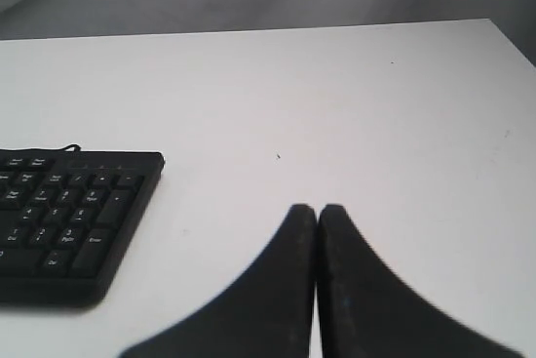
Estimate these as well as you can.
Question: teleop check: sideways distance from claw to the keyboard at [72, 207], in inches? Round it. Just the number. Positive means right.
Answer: -7

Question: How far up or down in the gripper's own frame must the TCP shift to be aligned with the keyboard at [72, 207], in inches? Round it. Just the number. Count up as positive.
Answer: -4

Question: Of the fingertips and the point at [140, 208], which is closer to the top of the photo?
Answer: the point at [140, 208]

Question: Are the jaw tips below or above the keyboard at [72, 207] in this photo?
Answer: below

